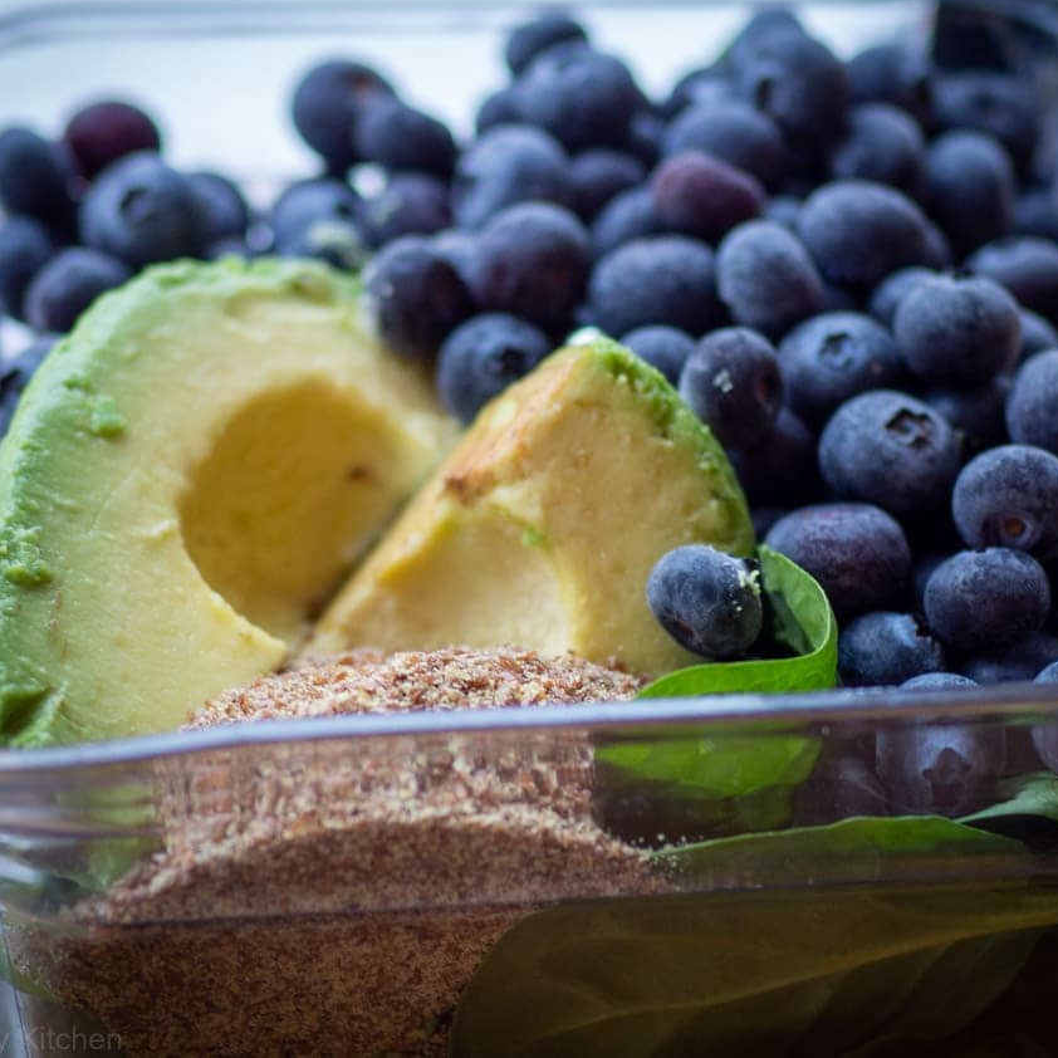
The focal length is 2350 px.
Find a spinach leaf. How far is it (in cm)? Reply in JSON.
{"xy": [834, 848], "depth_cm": 24.0}
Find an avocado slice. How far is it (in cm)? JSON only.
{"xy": [182, 498], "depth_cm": 28.4}
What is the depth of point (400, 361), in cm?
31.5
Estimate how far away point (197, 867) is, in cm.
23.4
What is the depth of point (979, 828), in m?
0.242
